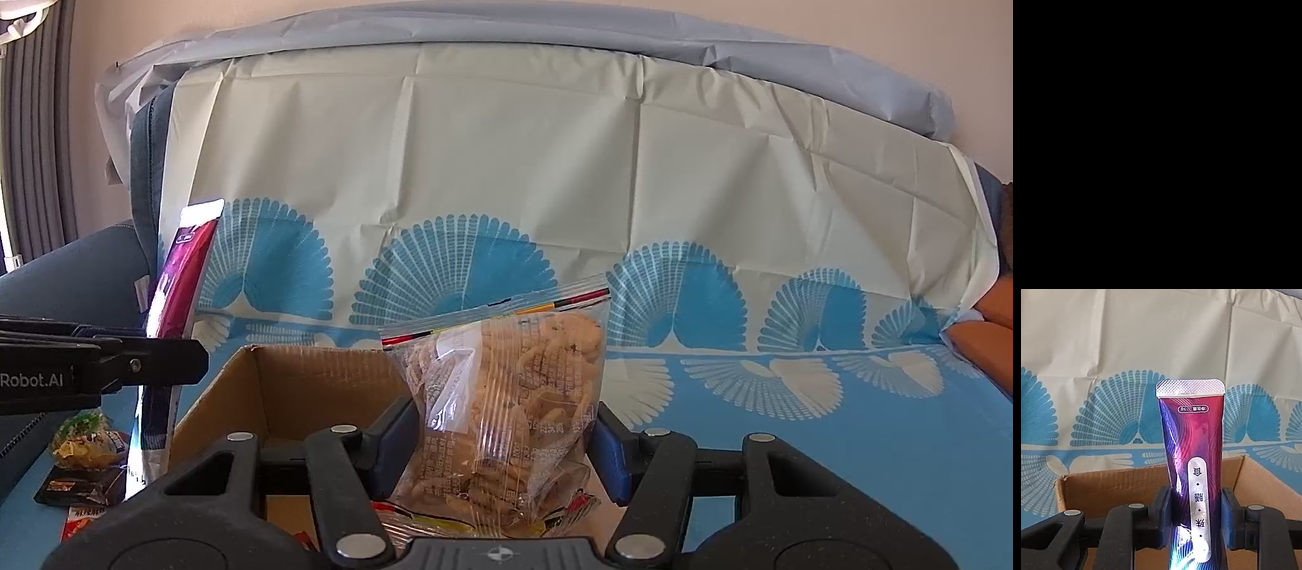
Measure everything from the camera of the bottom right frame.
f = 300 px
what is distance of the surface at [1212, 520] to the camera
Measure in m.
approximately 0.135m
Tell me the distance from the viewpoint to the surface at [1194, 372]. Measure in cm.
approximately 65.3cm
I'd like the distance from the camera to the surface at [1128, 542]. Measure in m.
approximately 0.078m
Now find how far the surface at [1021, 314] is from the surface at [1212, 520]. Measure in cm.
approximately 52.1cm
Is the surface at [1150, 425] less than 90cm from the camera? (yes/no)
yes
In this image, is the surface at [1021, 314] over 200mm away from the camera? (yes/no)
yes
